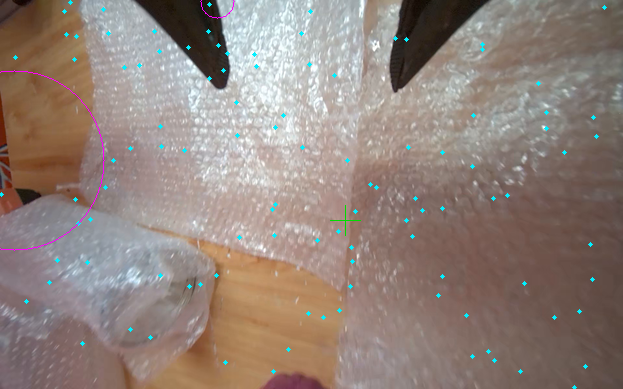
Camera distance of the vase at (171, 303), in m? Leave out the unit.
0.221

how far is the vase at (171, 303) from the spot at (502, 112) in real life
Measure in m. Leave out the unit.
0.320

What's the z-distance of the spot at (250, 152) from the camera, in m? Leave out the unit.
0.226

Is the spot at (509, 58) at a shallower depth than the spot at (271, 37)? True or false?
True.

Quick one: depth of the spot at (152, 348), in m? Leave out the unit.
0.218

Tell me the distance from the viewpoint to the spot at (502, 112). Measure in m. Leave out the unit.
0.148

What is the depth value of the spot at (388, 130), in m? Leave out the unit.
0.175

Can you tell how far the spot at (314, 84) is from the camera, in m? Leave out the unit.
0.195

